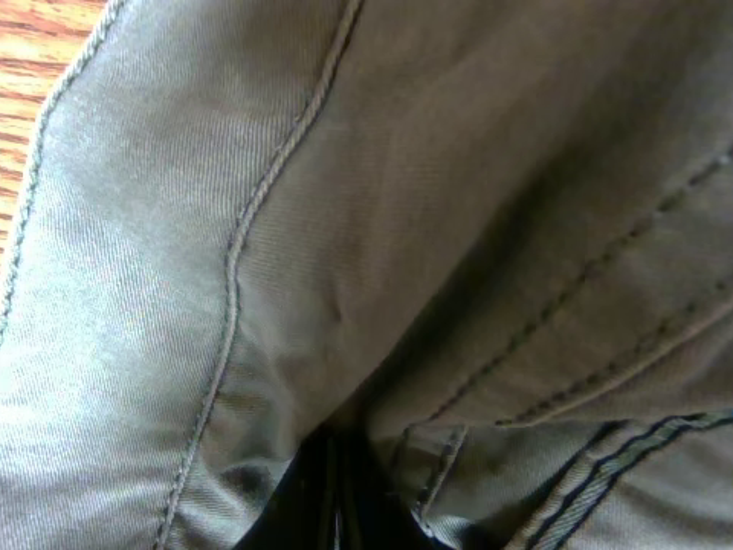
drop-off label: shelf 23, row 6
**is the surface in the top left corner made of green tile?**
no, the surface in that corner looks like brown wood grain.

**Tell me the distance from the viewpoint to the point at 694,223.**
about 3.1 in

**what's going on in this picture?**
it's a close-up of a crumpled greyish-brown garment with stitched seams on a wood-grain surface, with a dark gripper at the bottom edge.

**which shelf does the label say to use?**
the label says shelf 23.

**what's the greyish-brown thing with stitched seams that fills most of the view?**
a piece of clothing

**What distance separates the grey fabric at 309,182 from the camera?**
about 3.3 in

